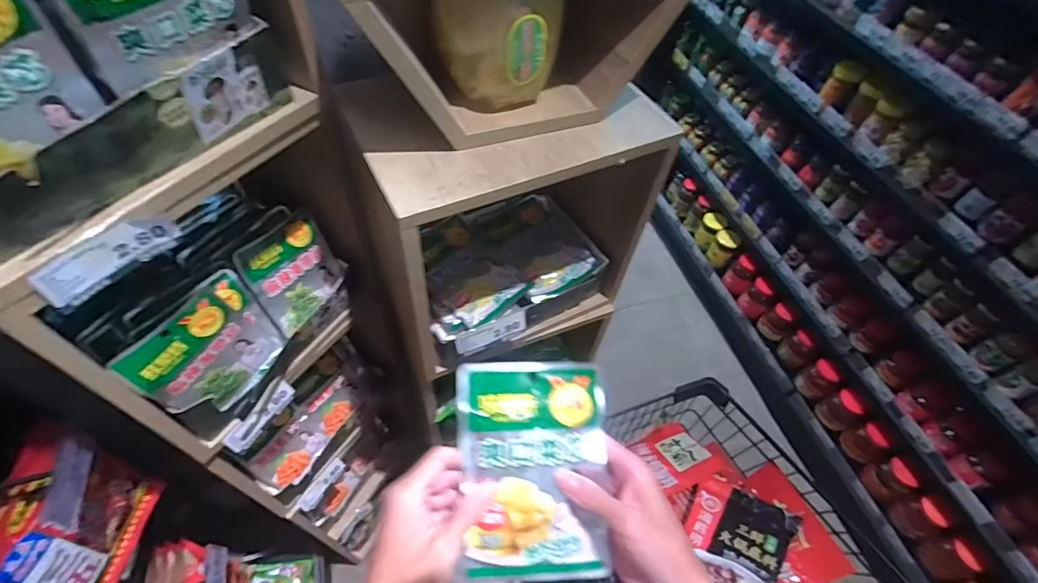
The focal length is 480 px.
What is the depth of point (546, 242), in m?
0.648
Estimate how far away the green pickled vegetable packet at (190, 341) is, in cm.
49.3
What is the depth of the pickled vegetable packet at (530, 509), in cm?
36.6
